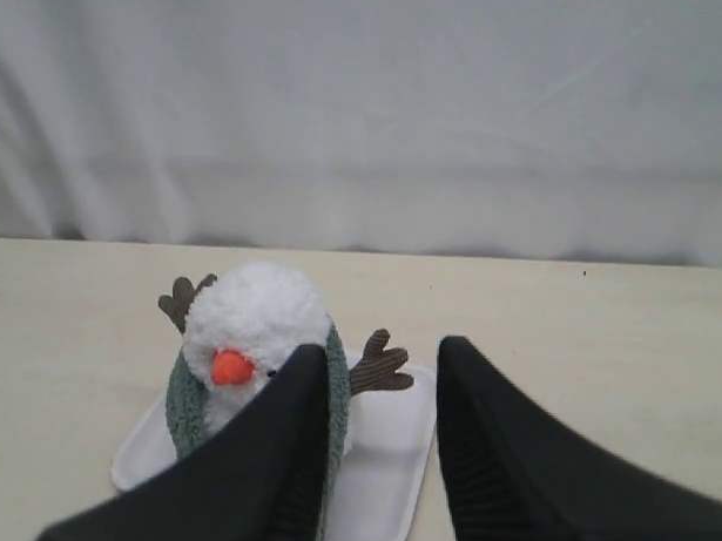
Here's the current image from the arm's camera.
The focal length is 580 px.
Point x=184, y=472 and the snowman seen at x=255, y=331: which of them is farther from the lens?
snowman seen at x=255, y=331

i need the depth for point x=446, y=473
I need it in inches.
4.4

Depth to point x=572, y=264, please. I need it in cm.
71.3

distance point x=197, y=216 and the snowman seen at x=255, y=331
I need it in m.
0.432

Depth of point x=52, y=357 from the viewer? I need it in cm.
62.4

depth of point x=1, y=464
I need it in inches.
20.5

